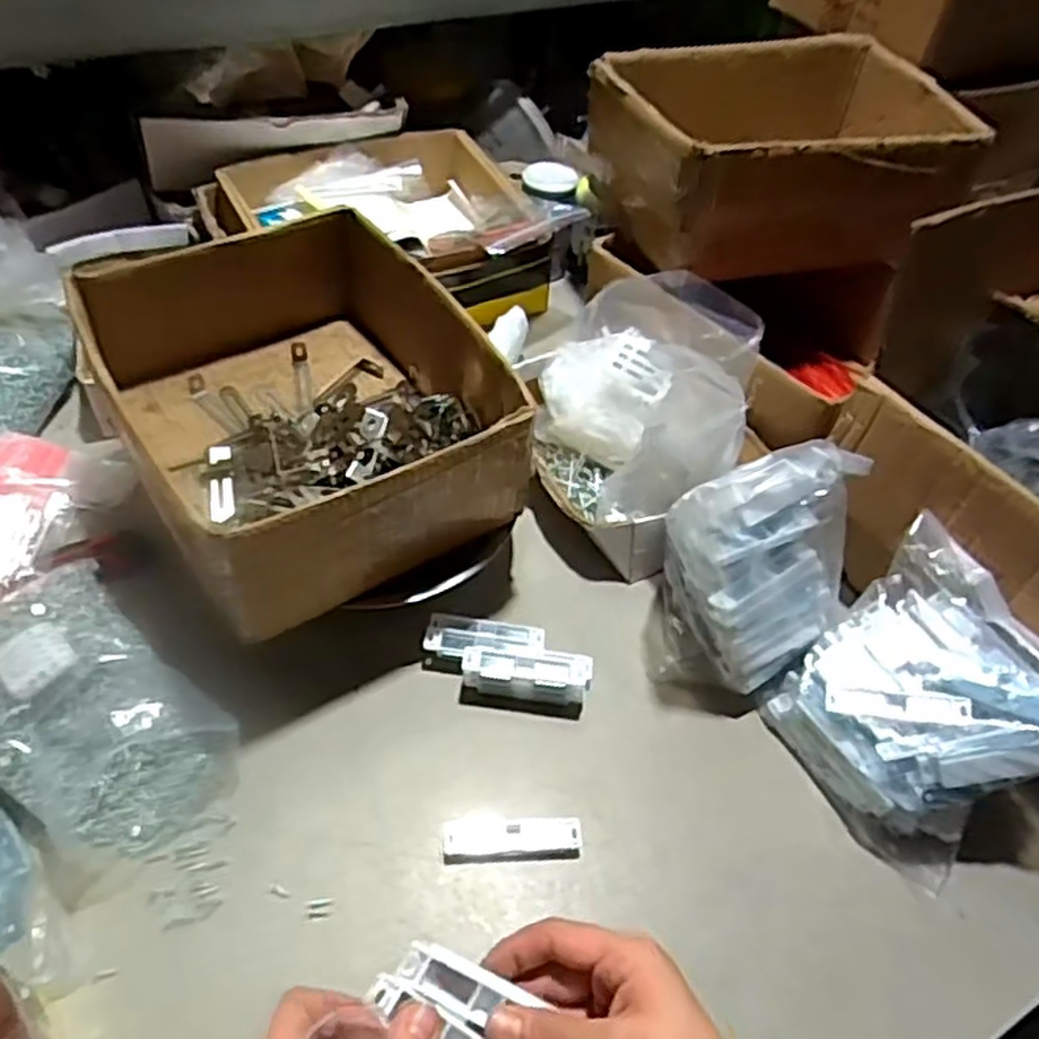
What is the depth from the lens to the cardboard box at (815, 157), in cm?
85.3
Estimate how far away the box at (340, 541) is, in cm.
65.6
